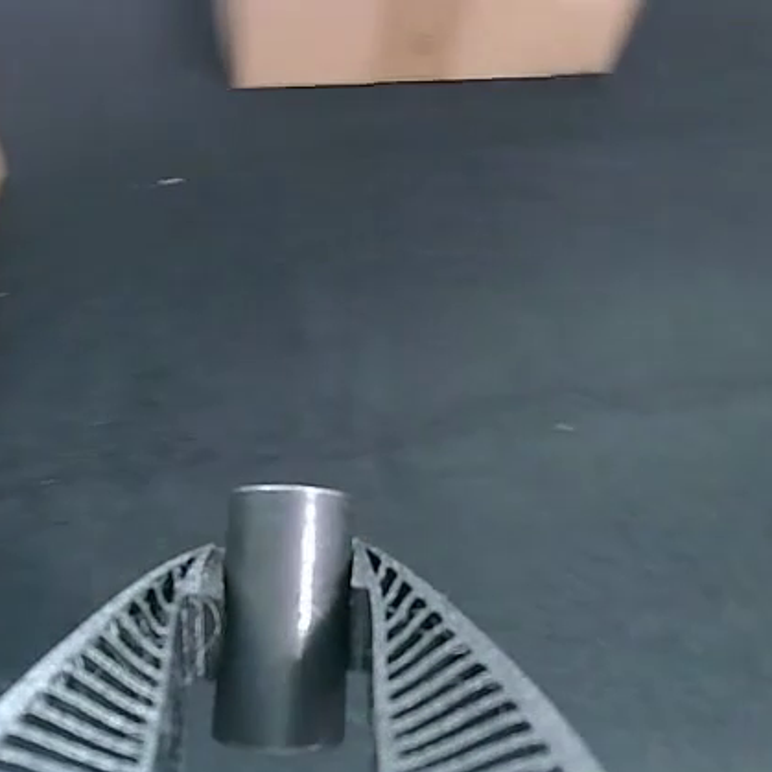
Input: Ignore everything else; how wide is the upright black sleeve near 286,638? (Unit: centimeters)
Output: 1.9 centimeters
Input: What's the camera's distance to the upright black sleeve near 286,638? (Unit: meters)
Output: 0.122 meters
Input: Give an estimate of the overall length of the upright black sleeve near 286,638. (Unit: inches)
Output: 1.5 inches
